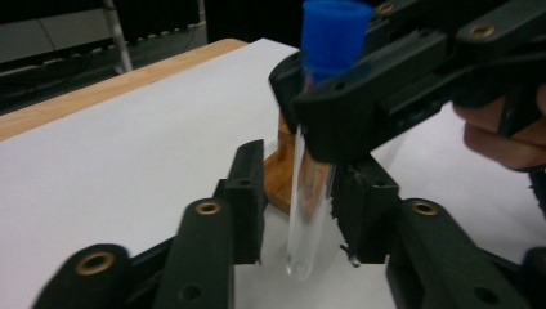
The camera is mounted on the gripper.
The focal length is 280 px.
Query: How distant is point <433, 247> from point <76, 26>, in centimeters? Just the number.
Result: 185.6
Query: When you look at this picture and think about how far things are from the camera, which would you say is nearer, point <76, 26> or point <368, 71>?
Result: point <368, 71>
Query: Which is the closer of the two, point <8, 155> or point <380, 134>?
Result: point <380, 134>
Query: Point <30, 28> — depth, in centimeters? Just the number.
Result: 130.5
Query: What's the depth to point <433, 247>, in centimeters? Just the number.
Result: 6.6
